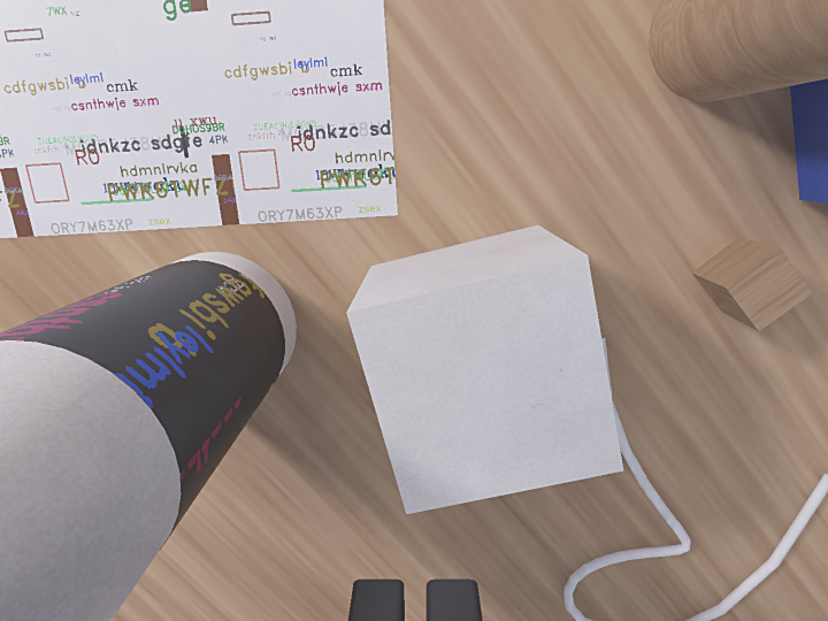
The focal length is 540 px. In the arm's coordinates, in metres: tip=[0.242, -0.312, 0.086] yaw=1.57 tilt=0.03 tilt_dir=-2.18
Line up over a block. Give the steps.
Block: at (752, 282)
Spot straight below the gripper: (420, 413)
Gap right in the picture: about 0.093 m
Gap up in the picture: about 0.052 m
Picture right, in the arm's axes = (cos(yaw), sin(yaw)) = (cos(1.57), sin(1.57)) = (0.001, 1.000)
Picture up, in the arm's axes = (-sin(yaw), cos(yaw)) = (-1.000, 0.001)
Move = gap right * picture right + gap up * picture up = 0.093 * (0.001, 1.000) + 0.052 * (-1.000, 0.001) = (-0.052, 0.093) m
New position = tip + move = (0.242, -0.312) + (-0.052, 0.093) = (0.190, -0.219) m
Length of the move = sqrt((-0.052)^2 + 0.093^2) = 0.107 m
Lined up before the move (within 0.02 m)? 0.107 >= 0.02, so no
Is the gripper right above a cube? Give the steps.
Cube: at (487, 368)
Spot straight below the gripper: (420, 413)
Gap right in the picture: about 0.015 m
Gap up in the picture: about 0.039 m
Picture right, in the arm's axes = (cos(yaw), sin(yaw)) = (cos(1.57), sin(1.57)) = (0.001, 1.000)
Picture up, in the arm's axes = (-sin(yaw), cos(yaw)) = (-1.000, 0.001)
Move = gap right * picture right + gap up * picture up = 0.015 * (0.001, 1.000) + 0.039 * (-1.000, 0.001) = (-0.039, 0.015) m
New position = tip + move = (0.242, -0.312) + (-0.039, 0.015) = (0.203, -0.297) m
Length of the move = sqrt((-0.039)^2 + 0.015^2) = 0.042 m
Lined up (within 0.02 m)? 0.042 >= 0.02, so no
